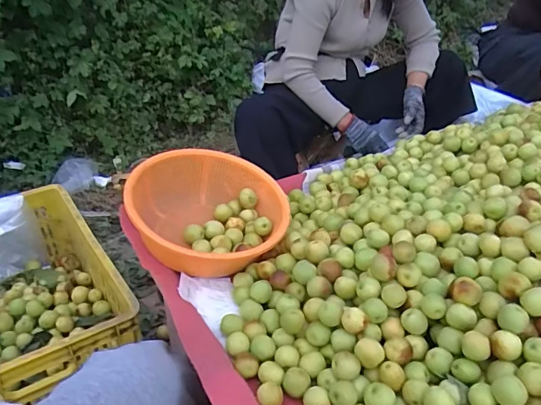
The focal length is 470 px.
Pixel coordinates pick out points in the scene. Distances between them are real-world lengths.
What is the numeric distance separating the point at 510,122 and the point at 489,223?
46.4cm

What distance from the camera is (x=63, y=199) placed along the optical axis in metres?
1.115

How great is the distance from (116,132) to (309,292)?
5.233 feet

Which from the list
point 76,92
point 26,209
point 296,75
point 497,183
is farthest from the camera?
point 76,92

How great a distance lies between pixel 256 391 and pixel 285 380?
38mm

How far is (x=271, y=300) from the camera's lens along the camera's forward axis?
2.258ft

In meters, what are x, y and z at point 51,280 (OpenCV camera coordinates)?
(-0.501, 0.180, 1.087)

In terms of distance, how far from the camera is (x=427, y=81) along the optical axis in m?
1.511

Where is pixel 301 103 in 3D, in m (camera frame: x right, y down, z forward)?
(0.090, -0.289, 1.378)

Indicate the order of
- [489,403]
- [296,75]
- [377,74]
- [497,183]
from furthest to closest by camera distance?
[377,74]
[296,75]
[497,183]
[489,403]

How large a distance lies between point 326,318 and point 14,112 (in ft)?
5.416

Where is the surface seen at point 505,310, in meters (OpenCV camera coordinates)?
(0.276, 0.128, 0.558)

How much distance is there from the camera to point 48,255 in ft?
4.012

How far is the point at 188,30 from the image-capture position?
204.4 centimetres

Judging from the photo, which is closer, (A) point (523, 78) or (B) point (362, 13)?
(B) point (362, 13)

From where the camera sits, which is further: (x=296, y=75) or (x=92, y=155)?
(x=92, y=155)

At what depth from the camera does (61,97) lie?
1.944 m

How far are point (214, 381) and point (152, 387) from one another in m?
0.081

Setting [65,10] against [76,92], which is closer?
[65,10]

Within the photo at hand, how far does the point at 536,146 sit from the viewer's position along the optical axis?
0.907 metres

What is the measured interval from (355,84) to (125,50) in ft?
3.289

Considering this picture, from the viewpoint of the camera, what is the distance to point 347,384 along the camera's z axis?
22.31 inches

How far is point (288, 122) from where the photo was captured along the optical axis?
1.197 m
